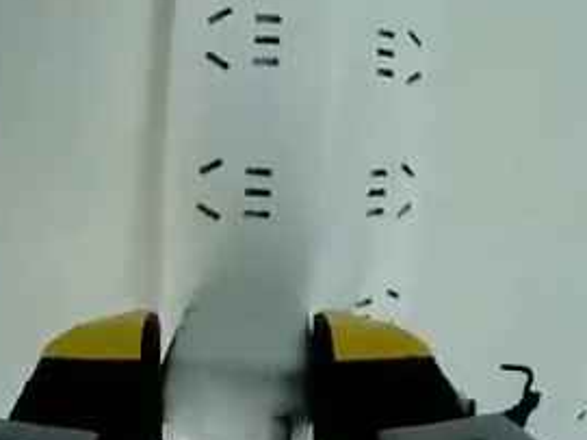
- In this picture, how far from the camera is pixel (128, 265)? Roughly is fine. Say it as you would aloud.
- One hundred fifty-nine millimetres
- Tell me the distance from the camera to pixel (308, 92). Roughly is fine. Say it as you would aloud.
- One hundred thirty-eight millimetres
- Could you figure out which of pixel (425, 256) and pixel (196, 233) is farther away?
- Pixel (425, 256)
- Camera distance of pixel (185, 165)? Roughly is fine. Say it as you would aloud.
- One hundred thirty-seven millimetres
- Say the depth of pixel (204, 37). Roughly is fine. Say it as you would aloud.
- One hundred twenty-nine millimetres
